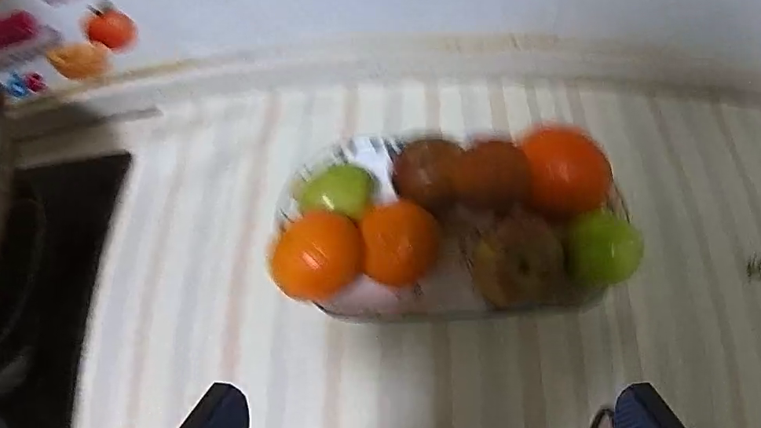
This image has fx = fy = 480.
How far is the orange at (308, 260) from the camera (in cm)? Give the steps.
Physical size ≈ 6.5 cm
Endpoints: (277, 283), (356, 227)
Size in the image = √((356 − 277)² + (283 − 227)²) = 97 px
Distance from the camera = focal length × physical size / size in the image = 480 × 6.5 / 97 = 32.2 cm
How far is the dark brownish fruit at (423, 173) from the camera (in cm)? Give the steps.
Physical size ≈ 5.1 cm
Endpoints: (419, 204), (430, 137)
Size in the image = √((430 − 419)² + (204 − 137)²) = 68 px
Distance from the camera = focal length × physical size / size in the image = 480 × 5.1 / 68 = 36.0 cm
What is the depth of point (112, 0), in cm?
33.7
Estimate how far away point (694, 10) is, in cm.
38.6
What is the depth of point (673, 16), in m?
0.40
